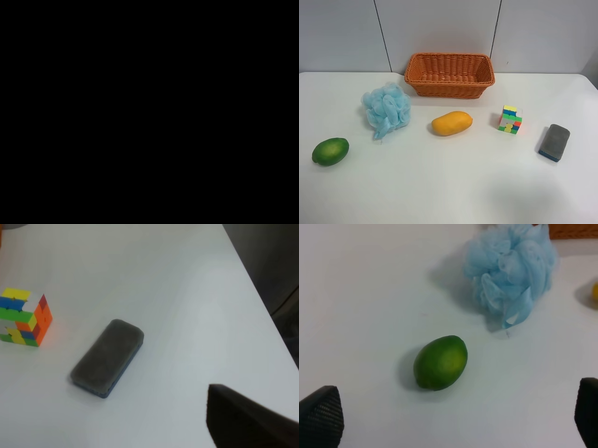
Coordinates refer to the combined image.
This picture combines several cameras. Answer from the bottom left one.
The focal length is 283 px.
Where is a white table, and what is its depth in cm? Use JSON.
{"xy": [168, 285], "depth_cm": 50.0}
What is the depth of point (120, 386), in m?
0.381
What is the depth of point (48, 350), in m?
0.403
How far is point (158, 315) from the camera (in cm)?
45.8
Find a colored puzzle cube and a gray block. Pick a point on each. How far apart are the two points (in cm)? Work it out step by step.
Colored puzzle cube: pixel (25, 317), depth ~ 35.8 cm
Gray block: pixel (108, 357), depth ~ 37.8 cm
Difference in the image plane ~ 11.2 cm
Depth difference = 37.8 - 35.8 = 2.0 cm
Straight-line distance = sqrt(difference in the image plane**2 + depth difference**2) = sqrt(11.2**2 + 2.0**2) = 11.4 cm
